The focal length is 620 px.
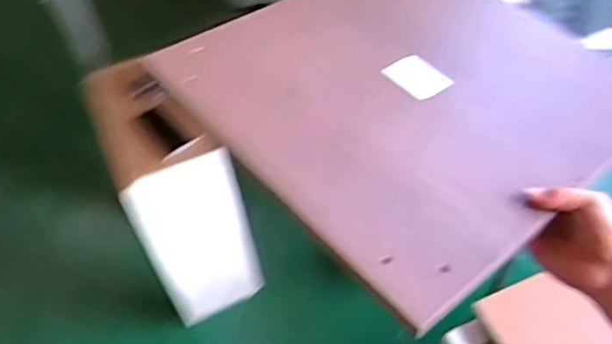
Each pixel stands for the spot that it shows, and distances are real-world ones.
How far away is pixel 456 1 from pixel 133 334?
131.1cm

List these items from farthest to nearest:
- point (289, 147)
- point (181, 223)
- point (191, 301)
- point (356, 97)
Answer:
point (191, 301)
point (181, 223)
point (356, 97)
point (289, 147)

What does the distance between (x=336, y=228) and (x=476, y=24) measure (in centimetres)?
32.5

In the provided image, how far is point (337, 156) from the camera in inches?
22.43

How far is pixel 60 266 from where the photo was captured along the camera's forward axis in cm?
168.6

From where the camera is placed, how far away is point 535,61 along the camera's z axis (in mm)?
655

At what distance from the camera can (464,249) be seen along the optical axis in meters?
0.507

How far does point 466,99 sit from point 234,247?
0.961 meters

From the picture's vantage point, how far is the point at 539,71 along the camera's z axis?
0.647 m

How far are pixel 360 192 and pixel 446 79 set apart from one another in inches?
7.18

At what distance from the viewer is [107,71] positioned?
53.30 inches

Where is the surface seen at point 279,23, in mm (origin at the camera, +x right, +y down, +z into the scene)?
(-29, -167, 697)

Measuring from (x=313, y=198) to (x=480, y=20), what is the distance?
32.4cm

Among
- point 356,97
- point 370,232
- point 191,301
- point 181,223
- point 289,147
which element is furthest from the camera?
point 191,301

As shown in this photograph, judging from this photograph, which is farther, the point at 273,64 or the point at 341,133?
the point at 273,64

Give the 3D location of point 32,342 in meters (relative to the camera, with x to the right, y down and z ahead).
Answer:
(-0.676, 0.424, 1.609)

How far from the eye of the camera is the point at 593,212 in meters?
0.511

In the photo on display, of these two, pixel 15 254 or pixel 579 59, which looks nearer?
pixel 579 59

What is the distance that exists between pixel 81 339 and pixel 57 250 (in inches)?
9.63

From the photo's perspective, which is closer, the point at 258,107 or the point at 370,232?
the point at 370,232

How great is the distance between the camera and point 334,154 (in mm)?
571

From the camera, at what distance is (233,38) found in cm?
67.8

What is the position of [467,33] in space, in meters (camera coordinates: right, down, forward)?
(0.182, -0.155, 0.679)
